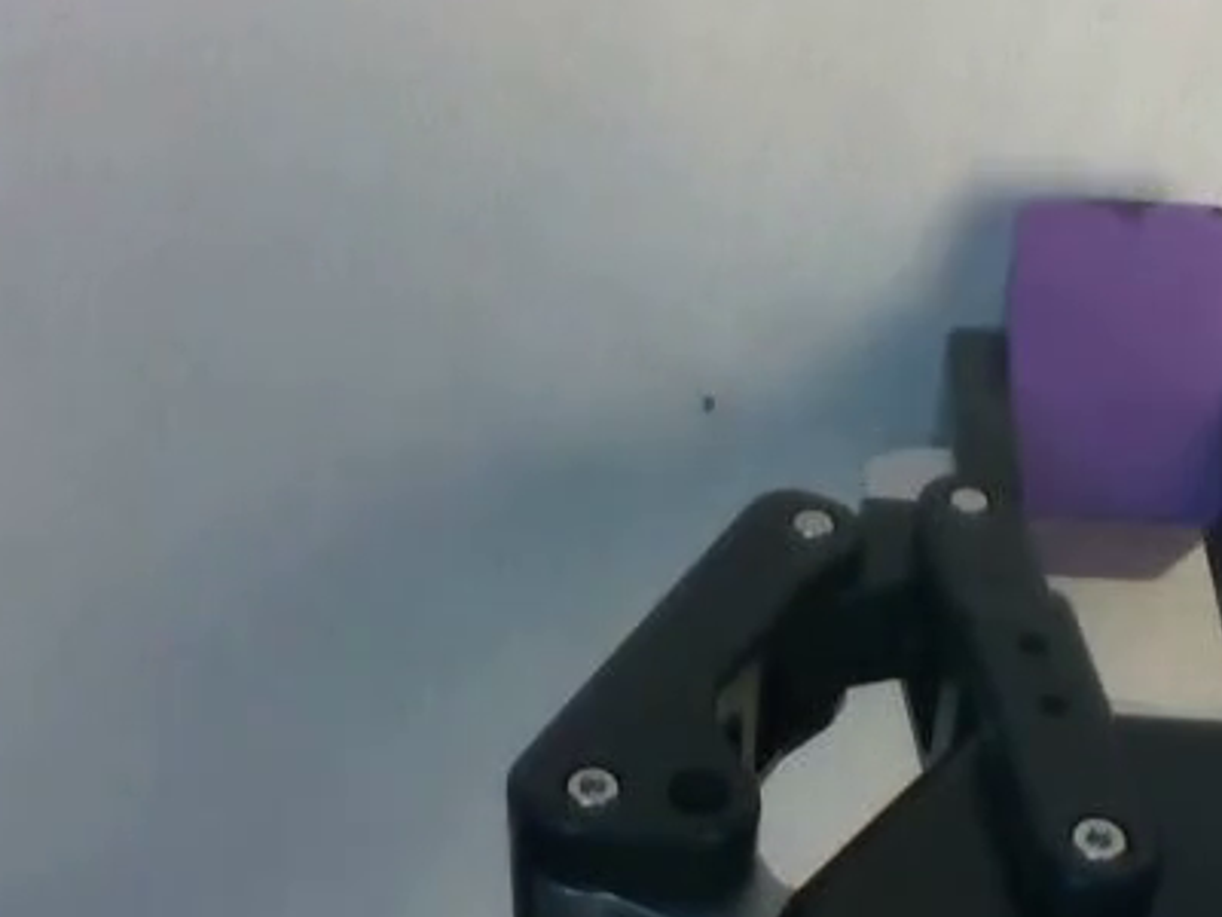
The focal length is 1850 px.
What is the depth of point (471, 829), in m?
0.327
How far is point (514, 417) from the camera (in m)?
0.275
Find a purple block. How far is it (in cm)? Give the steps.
Location: (1122, 285)
Edge pixels: (1121, 203), (1121, 518)
Size in pixels = 518 - 203 = 315 px
Actual size ≈ 4.1 cm
Distance = focal length * actual size / size in pixels = 1850 * 4.1 / 315 = 24.1 cm
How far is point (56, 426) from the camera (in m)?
0.276
